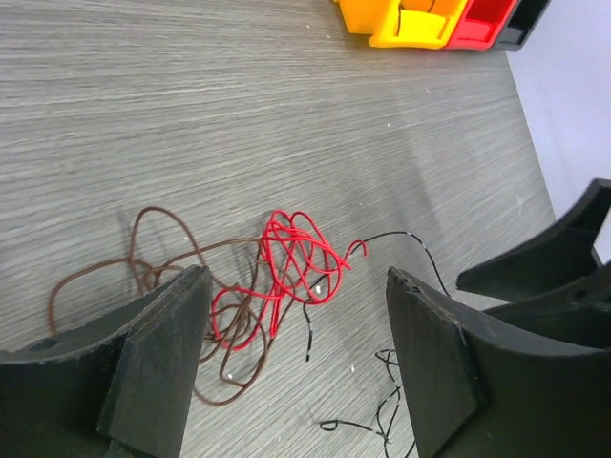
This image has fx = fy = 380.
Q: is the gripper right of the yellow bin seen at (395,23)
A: No.
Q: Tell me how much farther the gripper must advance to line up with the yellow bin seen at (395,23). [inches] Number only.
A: 9.2
